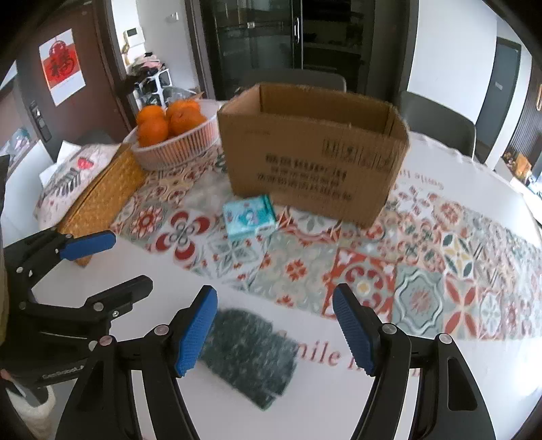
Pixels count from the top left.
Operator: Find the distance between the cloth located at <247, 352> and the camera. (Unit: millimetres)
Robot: That's 182 mm.
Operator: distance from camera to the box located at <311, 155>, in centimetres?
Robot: Roughly 22.9 cm.
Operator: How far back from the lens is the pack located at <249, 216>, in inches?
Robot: About 11.3 in.
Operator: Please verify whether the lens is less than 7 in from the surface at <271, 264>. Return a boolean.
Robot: false
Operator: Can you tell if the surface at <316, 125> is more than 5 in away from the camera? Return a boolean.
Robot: true
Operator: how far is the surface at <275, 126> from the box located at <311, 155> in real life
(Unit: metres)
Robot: It's about 0.054 m.
